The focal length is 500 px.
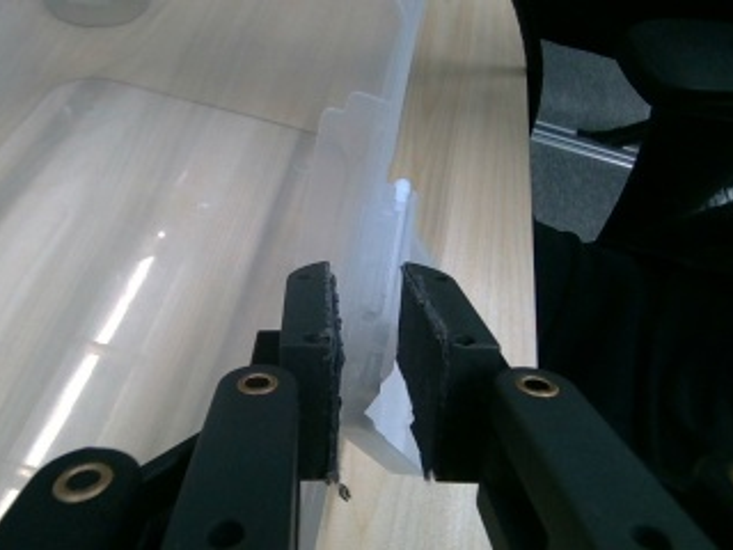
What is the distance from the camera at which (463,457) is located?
0.08 metres

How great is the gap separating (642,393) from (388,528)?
0.659 ft

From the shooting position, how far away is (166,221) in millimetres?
233

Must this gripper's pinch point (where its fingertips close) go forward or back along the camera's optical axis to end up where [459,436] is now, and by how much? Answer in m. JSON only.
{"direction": "back", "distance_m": 0.035}

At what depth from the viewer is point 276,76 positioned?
30.8 centimetres

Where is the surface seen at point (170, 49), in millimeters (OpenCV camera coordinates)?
(-123, -142, 301)

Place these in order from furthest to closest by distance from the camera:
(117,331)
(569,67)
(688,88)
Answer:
(569,67) > (688,88) > (117,331)

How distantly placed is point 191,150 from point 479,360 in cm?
22.9

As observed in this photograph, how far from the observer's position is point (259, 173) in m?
0.26

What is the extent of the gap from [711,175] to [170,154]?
0.43m

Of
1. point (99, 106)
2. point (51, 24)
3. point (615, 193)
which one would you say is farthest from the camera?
point (615, 193)

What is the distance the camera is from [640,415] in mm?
299

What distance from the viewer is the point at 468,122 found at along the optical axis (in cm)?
32.3

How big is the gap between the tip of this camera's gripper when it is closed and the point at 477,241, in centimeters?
16.9

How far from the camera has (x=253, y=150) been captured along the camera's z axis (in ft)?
0.88

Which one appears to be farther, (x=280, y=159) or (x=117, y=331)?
(x=280, y=159)

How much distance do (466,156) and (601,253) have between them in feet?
0.49

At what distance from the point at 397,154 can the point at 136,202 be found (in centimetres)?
14.7

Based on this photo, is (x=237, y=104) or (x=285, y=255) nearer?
(x=285, y=255)

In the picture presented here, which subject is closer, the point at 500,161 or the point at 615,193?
the point at 500,161

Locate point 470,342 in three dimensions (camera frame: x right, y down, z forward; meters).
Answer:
(0.016, 0.010, 0.079)

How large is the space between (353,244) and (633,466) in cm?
6.2

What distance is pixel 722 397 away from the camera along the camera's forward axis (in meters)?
0.31

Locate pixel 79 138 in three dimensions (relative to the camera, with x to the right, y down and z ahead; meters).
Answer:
(-0.151, -0.072, 0.248)

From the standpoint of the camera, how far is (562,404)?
69 millimetres

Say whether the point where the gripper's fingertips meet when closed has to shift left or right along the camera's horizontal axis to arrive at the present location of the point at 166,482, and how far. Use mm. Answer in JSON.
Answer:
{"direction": "left", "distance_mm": 25}

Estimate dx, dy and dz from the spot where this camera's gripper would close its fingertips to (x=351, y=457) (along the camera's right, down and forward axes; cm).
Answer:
(-0.6, 6.4, 8.1)
